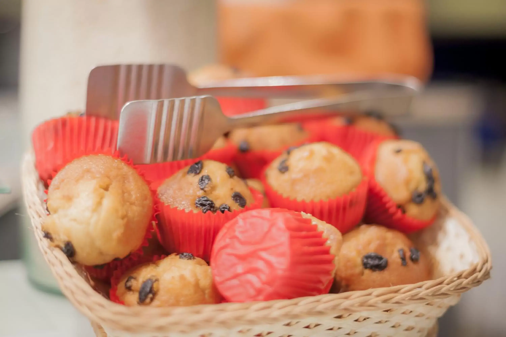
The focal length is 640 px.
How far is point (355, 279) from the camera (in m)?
0.329
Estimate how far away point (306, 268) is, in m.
0.287
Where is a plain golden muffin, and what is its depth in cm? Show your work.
Position in the image: (97, 210)
Endpoints: (70, 257), (124, 163)
Size in pixels = √((124 − 70)² + (257 − 163)²) = 108 px
Actual size ≈ 5.1 cm
Depth = focal length × actual size / size in pixels = 640 × 5.1 / 108 = 30.2 cm
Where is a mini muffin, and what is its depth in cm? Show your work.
Position in the image: (271, 256)
Endpoints: (211, 257), (334, 256)
Size in pixels = √((334 − 211)² + (257 − 256)²) = 123 px
Actual size ≈ 5.6 cm
Depth = focal length × actual size / size in pixels = 640 × 5.6 / 123 = 29.1 cm
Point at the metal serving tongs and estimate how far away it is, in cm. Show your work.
Position in the image: (177, 84)
Endpoints: (88, 87), (420, 87)
Size in pixels = 420 − 88 = 332 px
Actual size ≈ 20.3 cm
Depth = focal length × actual size / size in pixels = 640 × 20.3 / 332 = 39.1 cm
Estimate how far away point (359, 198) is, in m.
0.357
